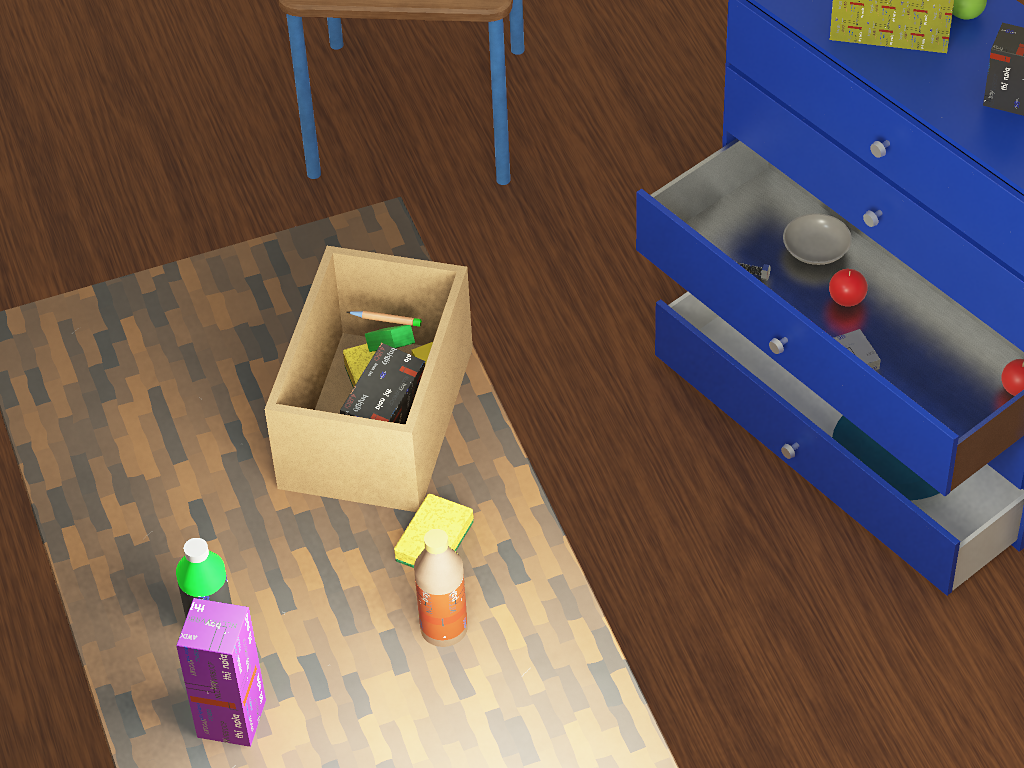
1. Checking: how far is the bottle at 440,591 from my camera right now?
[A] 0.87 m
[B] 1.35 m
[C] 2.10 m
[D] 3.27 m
D
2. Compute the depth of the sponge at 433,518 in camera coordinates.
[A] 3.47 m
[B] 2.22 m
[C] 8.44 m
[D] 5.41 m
A
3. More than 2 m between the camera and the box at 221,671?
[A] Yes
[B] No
A
